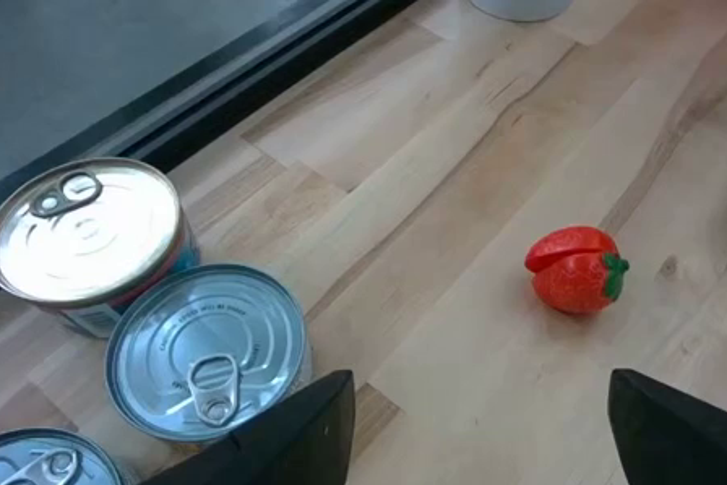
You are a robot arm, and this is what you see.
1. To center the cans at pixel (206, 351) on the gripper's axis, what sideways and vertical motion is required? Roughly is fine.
113mm left and 46mm down
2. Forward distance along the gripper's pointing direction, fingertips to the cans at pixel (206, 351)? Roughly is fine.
112mm
